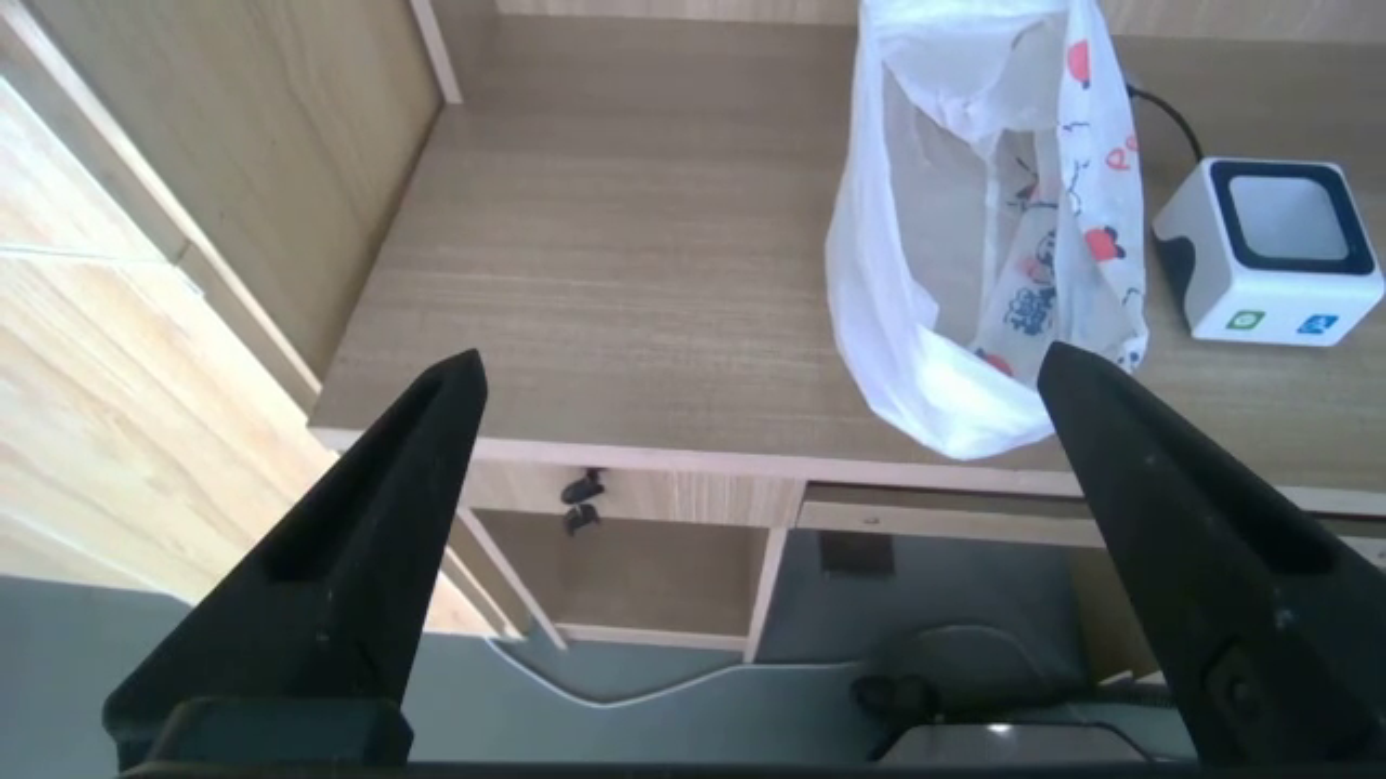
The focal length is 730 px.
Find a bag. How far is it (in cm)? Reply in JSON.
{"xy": [988, 230], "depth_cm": 52.8}
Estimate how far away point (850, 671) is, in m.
1.04
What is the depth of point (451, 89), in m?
0.60
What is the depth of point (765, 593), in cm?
76.2
